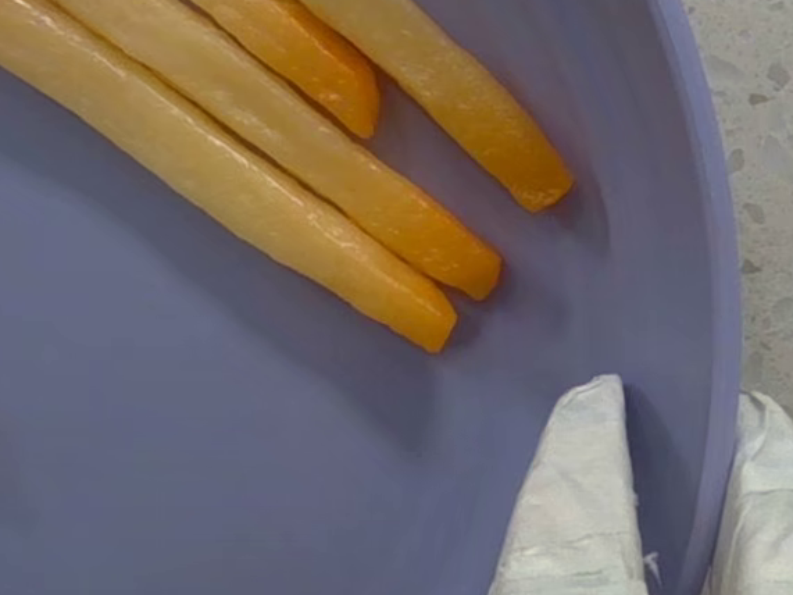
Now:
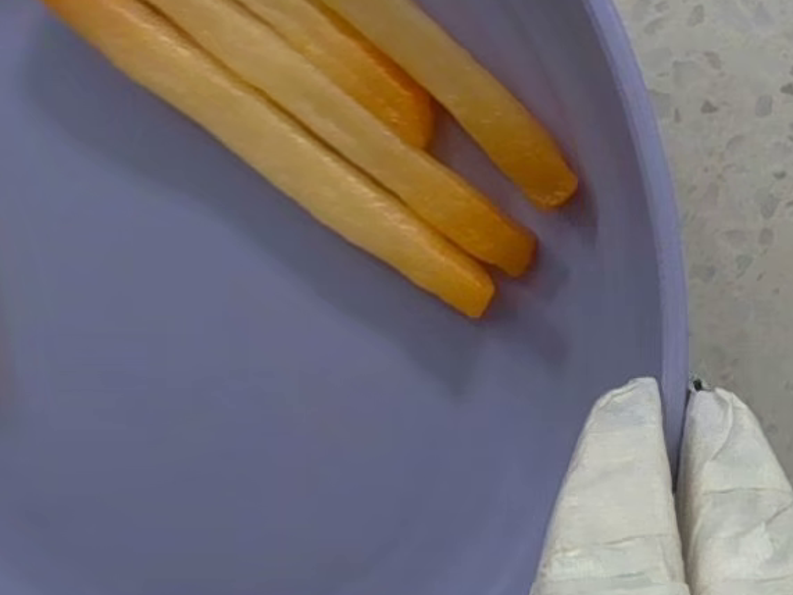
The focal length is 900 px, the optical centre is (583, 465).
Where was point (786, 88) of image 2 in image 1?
out of view
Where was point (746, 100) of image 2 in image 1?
out of view
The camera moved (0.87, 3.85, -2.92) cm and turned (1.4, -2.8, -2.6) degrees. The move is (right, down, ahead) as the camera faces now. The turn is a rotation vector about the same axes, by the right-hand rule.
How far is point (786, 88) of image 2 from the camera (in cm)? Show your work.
In image 1: out of view, so can't triangulate
Depth ≈ 15.3 cm
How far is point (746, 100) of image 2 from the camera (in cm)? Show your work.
In image 1: out of view, so can't triangulate
Depth ≈ 15.4 cm
